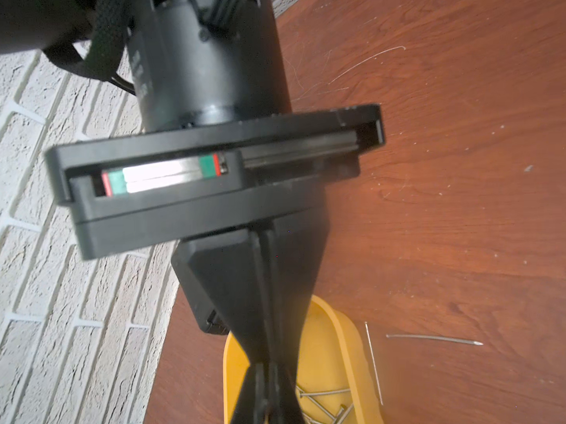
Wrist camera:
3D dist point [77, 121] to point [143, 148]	56.6 cm
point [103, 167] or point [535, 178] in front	point [103, 167]
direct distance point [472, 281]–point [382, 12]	38.5 cm
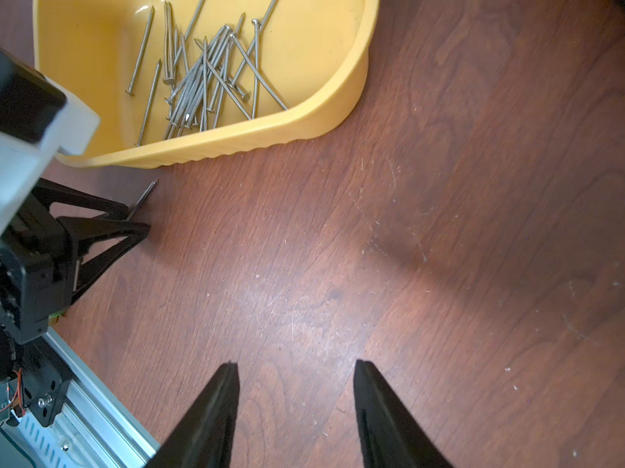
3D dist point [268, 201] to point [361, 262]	8.0 cm
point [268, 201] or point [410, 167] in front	point [410, 167]
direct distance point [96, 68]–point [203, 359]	25.3 cm
